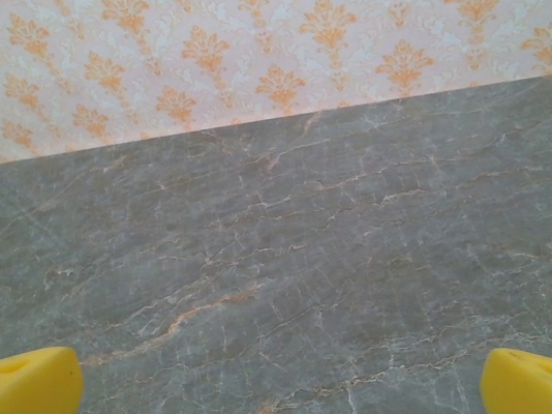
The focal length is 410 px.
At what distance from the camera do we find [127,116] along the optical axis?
0.56 meters

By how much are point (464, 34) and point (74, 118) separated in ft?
1.67

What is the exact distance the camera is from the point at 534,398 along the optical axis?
7.5cm

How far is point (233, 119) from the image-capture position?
1.740 ft

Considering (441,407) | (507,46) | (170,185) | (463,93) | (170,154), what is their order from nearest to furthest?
(441,407) → (507,46) → (463,93) → (170,185) → (170,154)

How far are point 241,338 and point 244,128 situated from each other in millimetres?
280

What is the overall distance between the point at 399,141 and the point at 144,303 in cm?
29.7

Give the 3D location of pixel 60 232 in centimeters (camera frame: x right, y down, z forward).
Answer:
(-25.8, 3.0, 48.3)

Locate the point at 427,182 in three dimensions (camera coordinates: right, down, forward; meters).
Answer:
(0.138, -0.022, 0.367)

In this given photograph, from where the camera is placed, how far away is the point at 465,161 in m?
0.37

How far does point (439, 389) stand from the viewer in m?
0.25

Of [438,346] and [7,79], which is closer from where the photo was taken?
[438,346]

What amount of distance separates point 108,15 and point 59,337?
34.5 centimetres

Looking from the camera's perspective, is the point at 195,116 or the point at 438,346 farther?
the point at 195,116

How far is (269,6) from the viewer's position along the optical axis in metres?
0.42

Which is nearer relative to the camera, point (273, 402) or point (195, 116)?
point (273, 402)

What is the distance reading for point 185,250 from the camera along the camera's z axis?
15.78 inches

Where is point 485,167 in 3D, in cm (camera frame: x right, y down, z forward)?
(18.7, -3.6, 35.9)

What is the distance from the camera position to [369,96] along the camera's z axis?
1.548 feet

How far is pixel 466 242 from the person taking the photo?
31.5cm

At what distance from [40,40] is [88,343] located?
36.8 centimetres

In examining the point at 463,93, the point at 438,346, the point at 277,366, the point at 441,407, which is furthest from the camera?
the point at 463,93

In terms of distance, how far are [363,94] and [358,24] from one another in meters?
0.08
